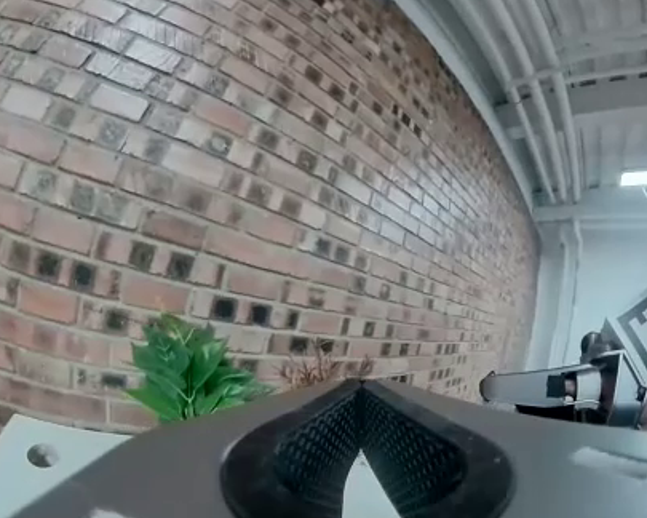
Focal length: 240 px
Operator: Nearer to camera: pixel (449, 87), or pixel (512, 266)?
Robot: pixel (449, 87)
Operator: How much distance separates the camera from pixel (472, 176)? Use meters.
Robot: 1.045 m
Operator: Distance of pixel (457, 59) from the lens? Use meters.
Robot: 0.988 m
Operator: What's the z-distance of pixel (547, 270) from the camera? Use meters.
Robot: 2.248 m
